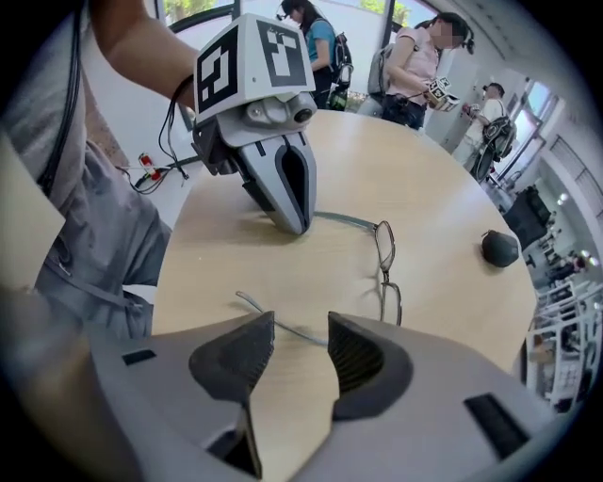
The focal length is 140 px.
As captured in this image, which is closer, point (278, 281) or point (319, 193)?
point (278, 281)

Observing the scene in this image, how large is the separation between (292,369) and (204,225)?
0.675 feet

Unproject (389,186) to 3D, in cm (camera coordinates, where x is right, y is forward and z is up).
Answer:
(17.3, 24.1, 10.7)

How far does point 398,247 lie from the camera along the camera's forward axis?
0.570 ft

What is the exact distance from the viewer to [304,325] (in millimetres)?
127

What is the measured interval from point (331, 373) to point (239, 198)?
249mm

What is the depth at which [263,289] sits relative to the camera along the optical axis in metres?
0.142

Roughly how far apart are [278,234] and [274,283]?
61 mm

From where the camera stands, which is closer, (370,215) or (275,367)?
(275,367)

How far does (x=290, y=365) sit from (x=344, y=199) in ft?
0.737

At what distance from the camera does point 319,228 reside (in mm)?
182

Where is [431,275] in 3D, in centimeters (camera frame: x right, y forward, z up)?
(17.8, 15.2, -4.6)

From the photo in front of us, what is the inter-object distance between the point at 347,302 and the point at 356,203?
148 mm

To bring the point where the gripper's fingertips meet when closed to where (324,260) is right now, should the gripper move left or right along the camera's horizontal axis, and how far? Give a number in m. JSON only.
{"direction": "right", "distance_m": 0.034}

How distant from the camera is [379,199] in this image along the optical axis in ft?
0.720

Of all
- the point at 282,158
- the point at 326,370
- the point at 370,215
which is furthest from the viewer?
the point at 370,215

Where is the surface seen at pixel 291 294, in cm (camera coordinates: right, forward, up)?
(-0.9, 14.1, -5.4)

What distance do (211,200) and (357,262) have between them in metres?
0.235

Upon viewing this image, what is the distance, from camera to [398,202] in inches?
8.62

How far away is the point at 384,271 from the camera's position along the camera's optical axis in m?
0.152

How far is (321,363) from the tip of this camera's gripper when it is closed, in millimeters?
66

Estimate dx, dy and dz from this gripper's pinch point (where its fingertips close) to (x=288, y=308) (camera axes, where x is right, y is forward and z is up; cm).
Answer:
(-0.5, 2.8, -1.3)

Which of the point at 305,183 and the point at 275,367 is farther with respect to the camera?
the point at 305,183

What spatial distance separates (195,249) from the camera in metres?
0.162

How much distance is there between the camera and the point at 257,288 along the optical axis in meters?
0.143

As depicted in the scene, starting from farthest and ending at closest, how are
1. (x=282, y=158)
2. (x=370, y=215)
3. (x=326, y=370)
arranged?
(x=370, y=215), (x=282, y=158), (x=326, y=370)

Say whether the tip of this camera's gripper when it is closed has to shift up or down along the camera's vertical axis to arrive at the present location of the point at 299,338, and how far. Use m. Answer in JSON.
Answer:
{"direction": "down", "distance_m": 0.039}
